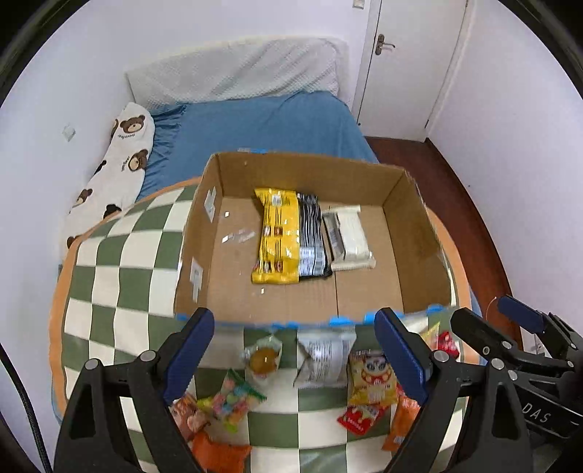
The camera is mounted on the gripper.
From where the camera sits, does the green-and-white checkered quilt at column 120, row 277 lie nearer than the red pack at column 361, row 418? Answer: No
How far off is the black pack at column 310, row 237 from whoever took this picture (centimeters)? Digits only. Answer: 35
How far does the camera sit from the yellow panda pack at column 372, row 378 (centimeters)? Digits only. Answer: 28
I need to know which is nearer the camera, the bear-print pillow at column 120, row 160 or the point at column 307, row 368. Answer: point at column 307, row 368
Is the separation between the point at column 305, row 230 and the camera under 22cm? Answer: No
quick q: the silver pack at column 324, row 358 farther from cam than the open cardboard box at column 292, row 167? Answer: No
